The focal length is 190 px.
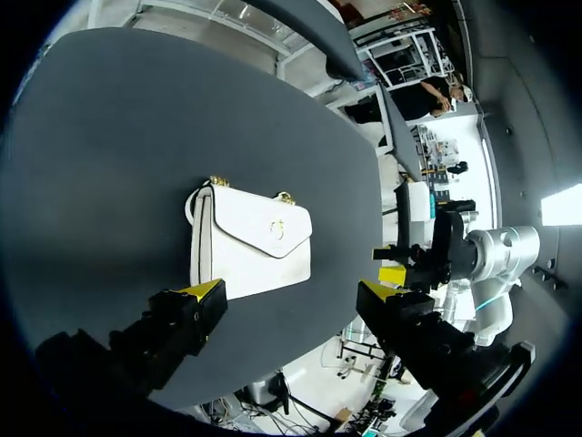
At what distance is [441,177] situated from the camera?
3.852m

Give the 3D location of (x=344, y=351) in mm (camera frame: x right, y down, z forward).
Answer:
(747, 1893, 2133)

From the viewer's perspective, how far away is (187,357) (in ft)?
0.692

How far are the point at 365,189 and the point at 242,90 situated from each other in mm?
530

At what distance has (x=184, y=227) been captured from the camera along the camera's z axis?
240 mm

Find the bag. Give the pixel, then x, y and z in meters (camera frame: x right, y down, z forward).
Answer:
(246, 239), at (-0.051, 0.027, 0.221)

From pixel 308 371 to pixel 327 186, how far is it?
7.004ft

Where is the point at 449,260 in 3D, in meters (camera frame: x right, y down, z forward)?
(0.244, 0.068, 0.215)

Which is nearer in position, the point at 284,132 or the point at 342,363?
the point at 284,132

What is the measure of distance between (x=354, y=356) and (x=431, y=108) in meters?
3.565

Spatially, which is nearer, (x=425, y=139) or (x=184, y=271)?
(x=184, y=271)

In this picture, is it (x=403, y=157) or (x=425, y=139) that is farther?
(x=425, y=139)

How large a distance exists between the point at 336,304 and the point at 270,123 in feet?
1.625

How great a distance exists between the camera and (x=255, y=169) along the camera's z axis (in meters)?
0.333

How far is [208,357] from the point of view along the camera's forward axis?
0.236m

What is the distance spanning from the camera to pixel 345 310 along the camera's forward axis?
533mm

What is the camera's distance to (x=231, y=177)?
0.977 feet

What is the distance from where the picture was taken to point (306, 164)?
433 mm
